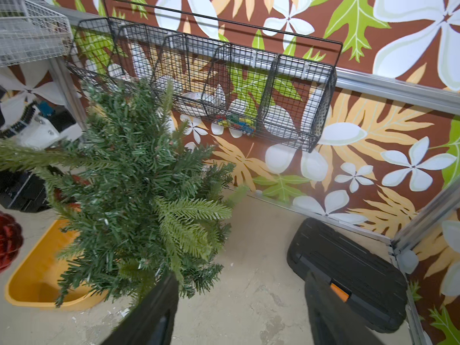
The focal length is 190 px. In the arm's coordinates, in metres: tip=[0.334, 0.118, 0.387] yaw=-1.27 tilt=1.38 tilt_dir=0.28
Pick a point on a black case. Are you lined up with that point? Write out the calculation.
Black case: pixel (348, 268)
Where the gripper would land if lowered vertically: below the picture
Error right in the picture: about 0.276 m
Error up in the picture: about 0.179 m
Picture right, in the arm's axes = (cos(yaw), sin(yaw)) = (cos(-1.27), sin(-1.27)) = (0.296, -0.955)
Picture up, in the arm's axes = (-sin(yaw), cos(yaw)) = (0.955, 0.296)
Move = error right * picture right + error up * picture up = 0.276 * (0.296, -0.955) + 0.179 * (0.955, 0.296) = (0.253, -0.211) m
Target = tip + move = (0.334, 0.118) + (0.253, -0.211) = (0.587, -0.093) m
Distance to move = sqrt(0.253^2 + (-0.211)^2) = 0.329 m
Lined up (within 0.02 m)? 0.329 >= 0.02, so no
